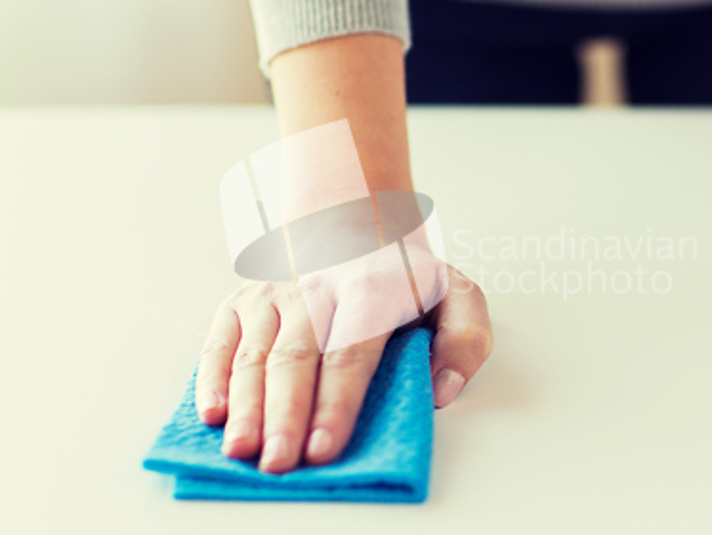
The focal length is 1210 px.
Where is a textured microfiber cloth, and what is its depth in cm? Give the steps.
Location: (354, 474)
Opposite edges: (147, 467), (430, 421)
Size in pixels = √((430 − 147)² + (467 − 421)²) = 287 px
Physical size ≈ 14.0 cm
Depth = focal length × physical size / size in pixels = 1210 × 14.0 / 287 = 59.0 cm
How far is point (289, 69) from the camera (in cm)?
78.8
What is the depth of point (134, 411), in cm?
65.2
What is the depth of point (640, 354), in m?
0.704
